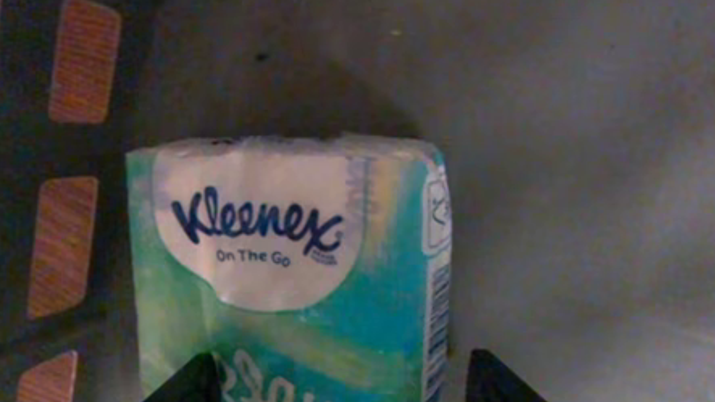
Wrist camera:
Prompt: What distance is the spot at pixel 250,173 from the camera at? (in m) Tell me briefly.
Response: Depth: 0.077 m.

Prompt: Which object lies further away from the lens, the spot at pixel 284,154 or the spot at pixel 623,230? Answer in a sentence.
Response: The farther one is the spot at pixel 623,230.

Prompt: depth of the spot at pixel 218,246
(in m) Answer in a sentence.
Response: It's roughly 0.081 m from the lens.

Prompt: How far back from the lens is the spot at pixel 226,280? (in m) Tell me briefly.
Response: Close to 0.081 m.

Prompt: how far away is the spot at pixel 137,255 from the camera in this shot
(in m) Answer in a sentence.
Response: I'd estimate 0.090 m.

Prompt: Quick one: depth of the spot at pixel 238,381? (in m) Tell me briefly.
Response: Somewhere near 0.084 m.

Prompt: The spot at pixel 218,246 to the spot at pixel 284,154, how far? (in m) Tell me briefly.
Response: ~0.018 m

